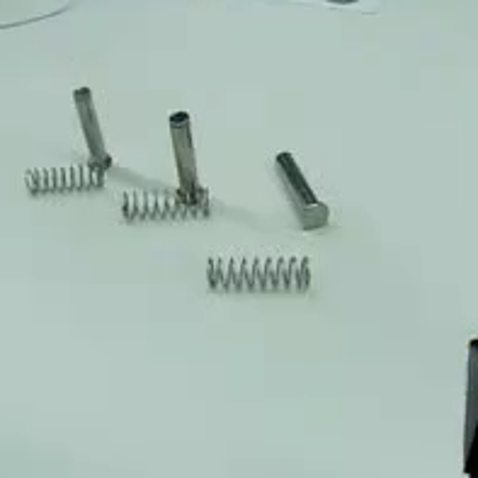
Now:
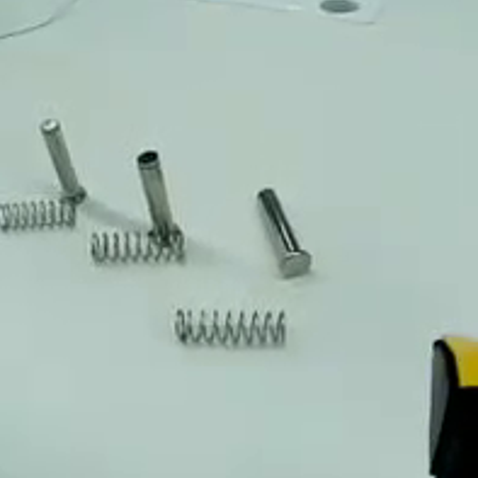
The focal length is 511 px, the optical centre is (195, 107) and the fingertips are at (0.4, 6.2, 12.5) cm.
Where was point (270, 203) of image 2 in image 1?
[287, 165]
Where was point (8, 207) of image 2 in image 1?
[37, 172]
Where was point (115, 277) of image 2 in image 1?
[144, 232]
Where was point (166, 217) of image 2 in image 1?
[193, 176]
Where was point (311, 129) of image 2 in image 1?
[322, 104]
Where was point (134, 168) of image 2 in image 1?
[166, 128]
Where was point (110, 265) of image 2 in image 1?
[139, 222]
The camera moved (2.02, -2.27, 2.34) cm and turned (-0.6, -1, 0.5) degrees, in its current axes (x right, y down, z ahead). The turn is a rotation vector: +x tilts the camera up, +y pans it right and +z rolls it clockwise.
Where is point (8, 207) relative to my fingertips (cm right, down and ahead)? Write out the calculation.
In image 1: (37, 172)
Lens distortion: too large to triangulate
Estimated depth ≈ 30.9 cm
Right of the camera ≈ -12.0 cm
Down from the camera ≈ 6.4 cm
From the fingertips = (right, down, depth) - fingertips = (-12.0, 6.4, 30.9) - (0.4, 6.2, 12.5) = (-12.4, 0.2, 18.4) cm
Between the fingers? no
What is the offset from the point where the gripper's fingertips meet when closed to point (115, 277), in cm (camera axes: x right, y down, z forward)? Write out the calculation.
In image 1: (144, 232)
Lens distortion: too large to triangulate
Estimated depth ≈ 26.2 cm
Right of the camera ≈ -4.3 cm
Down from the camera ≈ 9.2 cm
From the fingertips = (right, down, depth) - fingertips = (-4.3, 9.2, 26.2) - (0.4, 6.2, 12.5) = (-4.7, 3.0, 13.7) cm
Between the fingers? no
